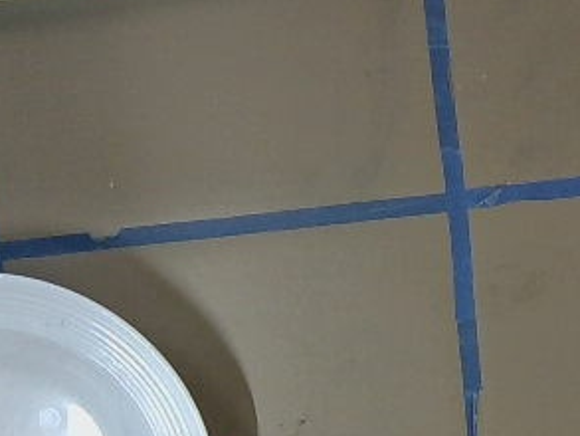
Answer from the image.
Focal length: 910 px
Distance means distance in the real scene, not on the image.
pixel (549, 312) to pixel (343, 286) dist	4.3 inches
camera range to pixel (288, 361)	19.2 inches
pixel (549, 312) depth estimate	18.2 inches
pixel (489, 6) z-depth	17.7 inches
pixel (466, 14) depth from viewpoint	17.8 inches
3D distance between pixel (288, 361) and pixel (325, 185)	3.8 inches
